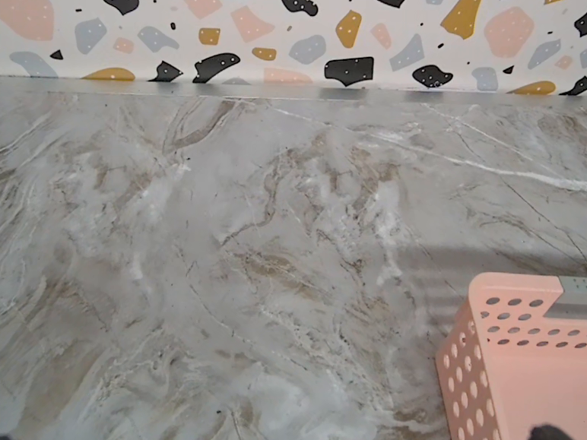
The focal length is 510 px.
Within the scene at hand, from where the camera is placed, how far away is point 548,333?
36.5 centimetres

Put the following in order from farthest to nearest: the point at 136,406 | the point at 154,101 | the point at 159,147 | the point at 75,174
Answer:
the point at 154,101, the point at 159,147, the point at 75,174, the point at 136,406

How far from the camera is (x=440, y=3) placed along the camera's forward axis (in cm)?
50.6

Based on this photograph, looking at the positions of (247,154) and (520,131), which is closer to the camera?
(247,154)

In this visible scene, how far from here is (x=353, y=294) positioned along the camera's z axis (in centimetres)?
40.1

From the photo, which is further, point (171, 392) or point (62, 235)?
point (62, 235)

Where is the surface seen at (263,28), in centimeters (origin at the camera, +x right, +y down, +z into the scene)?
(-3.2, -17.9, 49.4)

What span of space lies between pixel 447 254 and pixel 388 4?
0.24 meters

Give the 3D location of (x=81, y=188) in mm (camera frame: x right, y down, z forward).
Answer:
(-174, -25, 409)

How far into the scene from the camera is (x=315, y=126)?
49.7cm

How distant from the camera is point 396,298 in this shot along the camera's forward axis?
405 millimetres

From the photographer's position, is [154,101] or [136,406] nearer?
[136,406]

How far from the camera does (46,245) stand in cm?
37.6

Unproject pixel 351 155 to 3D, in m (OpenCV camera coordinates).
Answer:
(0.053, -0.058, 0.483)

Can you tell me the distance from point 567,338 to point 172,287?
0.28m

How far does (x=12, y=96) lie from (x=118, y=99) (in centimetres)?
9.5

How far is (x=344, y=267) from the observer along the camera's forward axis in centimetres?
41.2

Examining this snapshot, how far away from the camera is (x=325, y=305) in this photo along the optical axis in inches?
15.38

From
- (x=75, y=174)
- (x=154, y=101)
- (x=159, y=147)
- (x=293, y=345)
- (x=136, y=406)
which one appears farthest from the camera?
(x=154, y=101)

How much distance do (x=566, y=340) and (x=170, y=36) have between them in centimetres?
41.1

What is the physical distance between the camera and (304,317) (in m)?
0.38

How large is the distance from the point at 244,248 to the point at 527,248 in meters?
0.25

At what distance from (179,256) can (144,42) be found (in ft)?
0.72
